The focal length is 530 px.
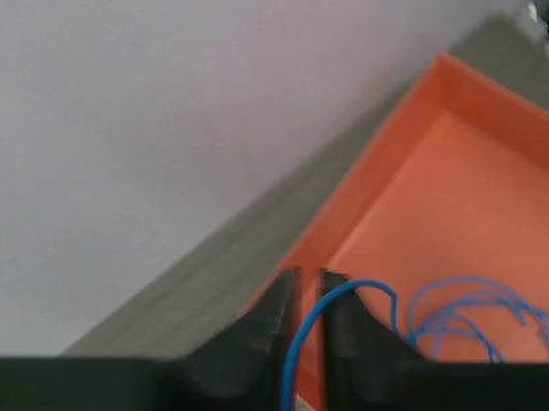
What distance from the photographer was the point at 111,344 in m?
0.412

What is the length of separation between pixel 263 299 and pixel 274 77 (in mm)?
192

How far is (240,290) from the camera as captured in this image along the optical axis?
38.5cm

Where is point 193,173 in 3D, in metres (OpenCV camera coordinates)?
(-0.047, -0.019, 0.316)

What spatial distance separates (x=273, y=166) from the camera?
1.154ft

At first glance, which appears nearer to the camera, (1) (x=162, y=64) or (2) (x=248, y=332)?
(2) (x=248, y=332)

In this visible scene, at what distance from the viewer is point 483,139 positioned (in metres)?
0.343

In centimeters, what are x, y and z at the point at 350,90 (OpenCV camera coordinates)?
(4.8, -7.2, 33.2)

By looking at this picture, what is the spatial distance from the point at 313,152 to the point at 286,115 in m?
0.054

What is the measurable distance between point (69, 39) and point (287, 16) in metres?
0.101

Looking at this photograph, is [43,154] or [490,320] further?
[490,320]

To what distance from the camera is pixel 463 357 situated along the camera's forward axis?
1.019ft

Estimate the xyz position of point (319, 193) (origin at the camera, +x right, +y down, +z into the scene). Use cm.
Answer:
(3.3, -0.9, 38.7)

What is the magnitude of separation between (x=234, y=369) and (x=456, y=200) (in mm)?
296

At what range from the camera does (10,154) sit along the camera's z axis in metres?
0.240

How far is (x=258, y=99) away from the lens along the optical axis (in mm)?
294

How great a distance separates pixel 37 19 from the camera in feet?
0.659

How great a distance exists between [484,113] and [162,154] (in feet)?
0.637

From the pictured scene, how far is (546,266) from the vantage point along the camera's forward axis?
309 mm

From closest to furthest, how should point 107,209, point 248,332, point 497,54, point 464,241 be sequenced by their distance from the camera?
point 248,332, point 107,209, point 464,241, point 497,54

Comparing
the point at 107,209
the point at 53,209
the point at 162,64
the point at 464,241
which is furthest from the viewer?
the point at 464,241

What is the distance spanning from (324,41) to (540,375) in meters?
0.272

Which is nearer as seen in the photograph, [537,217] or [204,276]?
[537,217]
